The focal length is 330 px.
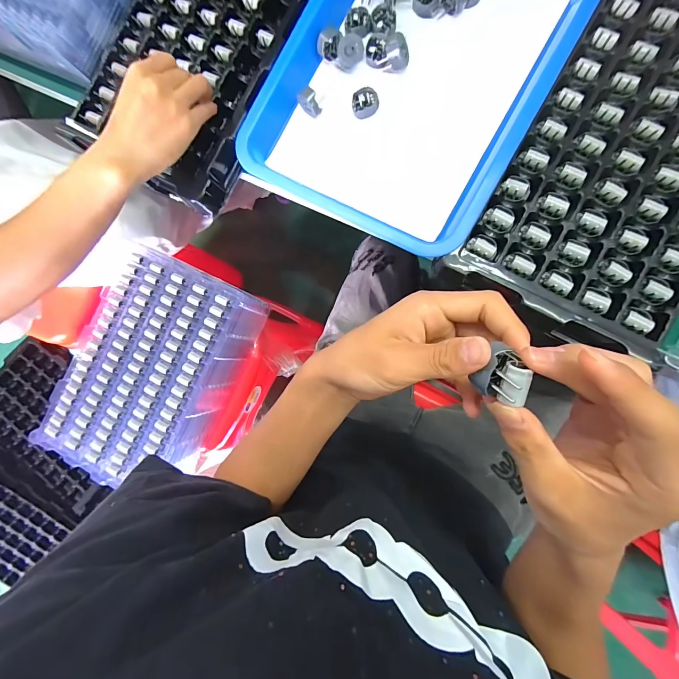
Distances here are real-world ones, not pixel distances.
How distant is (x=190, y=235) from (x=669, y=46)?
80.4 cm

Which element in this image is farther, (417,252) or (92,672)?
(417,252)

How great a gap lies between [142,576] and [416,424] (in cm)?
36.1

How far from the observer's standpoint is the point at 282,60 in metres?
0.35

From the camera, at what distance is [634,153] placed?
1.005ft

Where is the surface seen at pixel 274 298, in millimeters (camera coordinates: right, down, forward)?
(-220, -139, 1103)

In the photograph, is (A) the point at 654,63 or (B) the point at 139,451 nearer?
(A) the point at 654,63

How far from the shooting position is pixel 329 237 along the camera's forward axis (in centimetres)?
108.5

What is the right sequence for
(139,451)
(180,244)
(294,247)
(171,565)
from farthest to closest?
(294,247)
(180,244)
(139,451)
(171,565)

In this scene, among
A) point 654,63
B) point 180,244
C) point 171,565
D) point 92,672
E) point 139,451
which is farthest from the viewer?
point 180,244

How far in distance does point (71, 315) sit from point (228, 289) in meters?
0.42

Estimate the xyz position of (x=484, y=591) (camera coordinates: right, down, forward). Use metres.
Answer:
(0.123, 0.212, 0.276)

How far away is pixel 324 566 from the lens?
210mm

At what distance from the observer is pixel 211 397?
549 millimetres

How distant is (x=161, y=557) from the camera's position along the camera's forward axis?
0.592 ft

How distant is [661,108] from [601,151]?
0.07m

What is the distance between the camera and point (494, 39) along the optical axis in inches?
13.64

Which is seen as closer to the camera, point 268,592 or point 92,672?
point 92,672

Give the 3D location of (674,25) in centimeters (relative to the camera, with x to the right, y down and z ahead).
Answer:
(31.2, -29.3, 30.5)

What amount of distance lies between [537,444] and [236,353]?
1.589 feet

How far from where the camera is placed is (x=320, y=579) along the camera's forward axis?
0.20 m

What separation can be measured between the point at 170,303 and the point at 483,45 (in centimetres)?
52.7

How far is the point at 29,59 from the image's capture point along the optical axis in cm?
40.8
